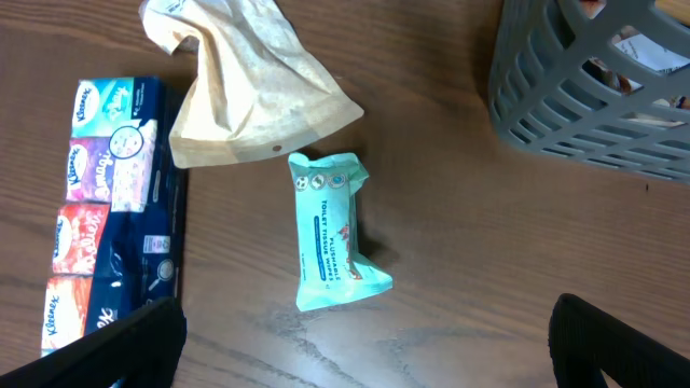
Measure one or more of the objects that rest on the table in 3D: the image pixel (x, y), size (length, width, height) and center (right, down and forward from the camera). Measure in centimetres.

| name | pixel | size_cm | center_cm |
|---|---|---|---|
| toilet tissue wipes packet | [333, 272] | [12.5, 7.4, 5.2] | [-0.6, 2.7, 28.4] |

